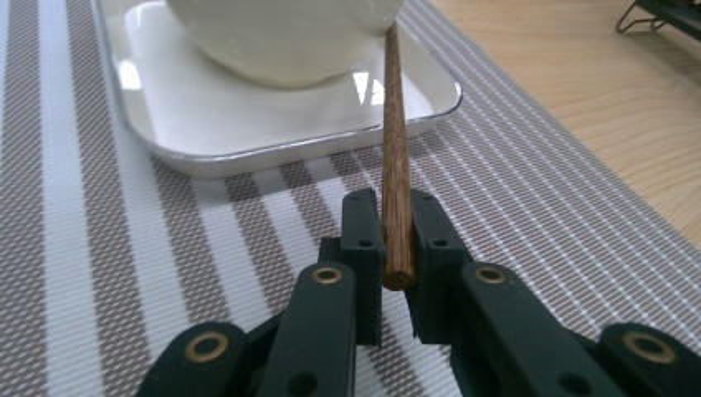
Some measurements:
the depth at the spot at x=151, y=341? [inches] 4 in.
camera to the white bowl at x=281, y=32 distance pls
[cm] 13 cm.
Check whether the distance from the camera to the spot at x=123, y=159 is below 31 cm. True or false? True.
